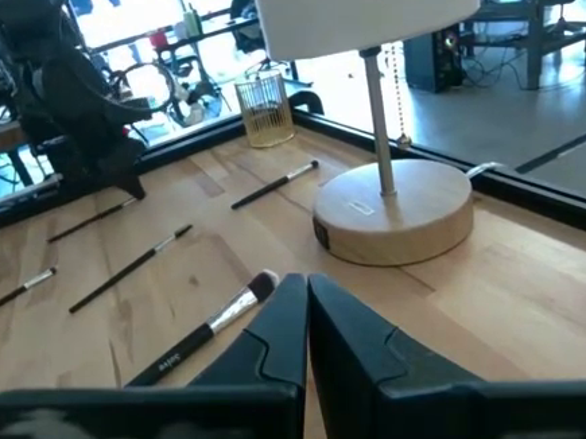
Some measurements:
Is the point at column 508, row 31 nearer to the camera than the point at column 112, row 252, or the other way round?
The point at column 112, row 252

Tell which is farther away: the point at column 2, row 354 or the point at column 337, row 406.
The point at column 2, row 354

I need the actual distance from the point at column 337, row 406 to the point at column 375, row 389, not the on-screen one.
Roughly 2.1 centimeters

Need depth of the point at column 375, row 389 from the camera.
Roughly 6.1 centimeters

